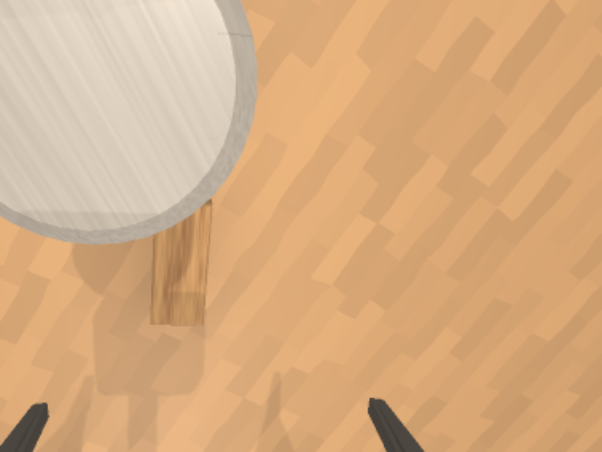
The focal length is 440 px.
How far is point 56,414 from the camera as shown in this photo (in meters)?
0.223

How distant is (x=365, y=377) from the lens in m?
0.265

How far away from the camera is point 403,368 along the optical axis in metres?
0.269

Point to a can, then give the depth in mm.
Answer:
[80, 62], 59 mm

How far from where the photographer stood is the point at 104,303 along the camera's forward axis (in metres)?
0.210

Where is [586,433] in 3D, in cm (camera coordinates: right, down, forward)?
(17.7, 13.2, 32.1)

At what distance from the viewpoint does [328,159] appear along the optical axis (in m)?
0.216

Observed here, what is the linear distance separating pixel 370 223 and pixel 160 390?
14.3 centimetres

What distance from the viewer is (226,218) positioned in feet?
0.696

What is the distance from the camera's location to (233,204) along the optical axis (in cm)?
21.1

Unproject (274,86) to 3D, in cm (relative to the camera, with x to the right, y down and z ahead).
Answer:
(-1.2, -6.2, 19.8)

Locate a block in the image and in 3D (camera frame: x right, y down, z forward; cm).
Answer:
(182, 269), at (-5.4, 2.0, 19.6)

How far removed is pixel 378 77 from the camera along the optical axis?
209 mm
